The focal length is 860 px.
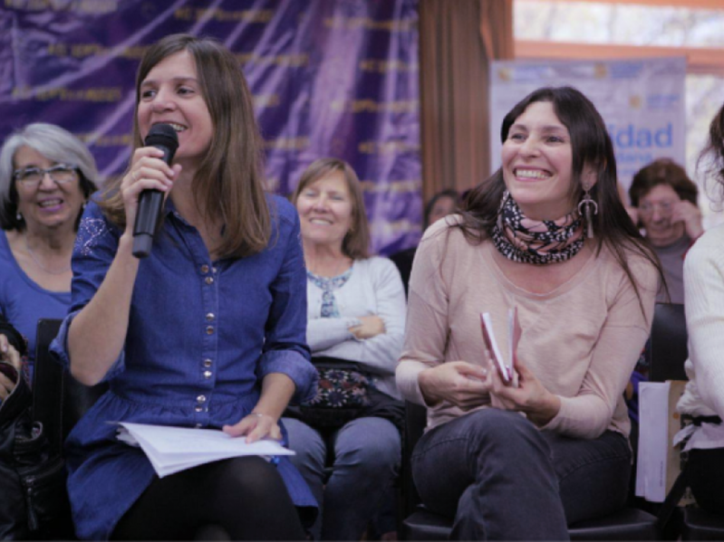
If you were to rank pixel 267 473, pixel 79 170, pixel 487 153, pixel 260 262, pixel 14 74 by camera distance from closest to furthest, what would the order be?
pixel 267 473 → pixel 260 262 → pixel 79 170 → pixel 14 74 → pixel 487 153

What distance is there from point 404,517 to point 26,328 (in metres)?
1.42

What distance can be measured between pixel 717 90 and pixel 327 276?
379cm

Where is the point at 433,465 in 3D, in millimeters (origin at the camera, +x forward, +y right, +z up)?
(1983, 166, -451)

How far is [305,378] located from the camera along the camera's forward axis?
199cm

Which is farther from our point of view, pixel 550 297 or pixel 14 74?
pixel 14 74

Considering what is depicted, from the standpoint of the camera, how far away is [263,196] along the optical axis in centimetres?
201

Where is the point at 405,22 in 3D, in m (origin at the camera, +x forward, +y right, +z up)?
(4.93, 0.25, 1.43)

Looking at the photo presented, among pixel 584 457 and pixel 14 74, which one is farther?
pixel 14 74

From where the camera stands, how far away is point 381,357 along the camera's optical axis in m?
3.16

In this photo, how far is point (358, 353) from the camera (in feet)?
10.3

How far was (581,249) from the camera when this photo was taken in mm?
2292

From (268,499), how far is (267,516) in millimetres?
31

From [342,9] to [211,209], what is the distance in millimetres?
3175

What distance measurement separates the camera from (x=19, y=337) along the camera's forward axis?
7.66 feet

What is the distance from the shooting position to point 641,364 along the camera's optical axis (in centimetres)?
298

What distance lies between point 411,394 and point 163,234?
28.7 inches

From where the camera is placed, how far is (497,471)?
5.60ft

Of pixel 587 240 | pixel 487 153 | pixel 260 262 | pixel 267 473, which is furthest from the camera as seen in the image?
pixel 487 153

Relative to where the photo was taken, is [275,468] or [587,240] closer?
[275,468]

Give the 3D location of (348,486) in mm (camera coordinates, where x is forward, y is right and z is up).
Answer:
(2766, -44, -696)

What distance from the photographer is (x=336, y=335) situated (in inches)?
123

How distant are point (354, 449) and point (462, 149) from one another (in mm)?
2772
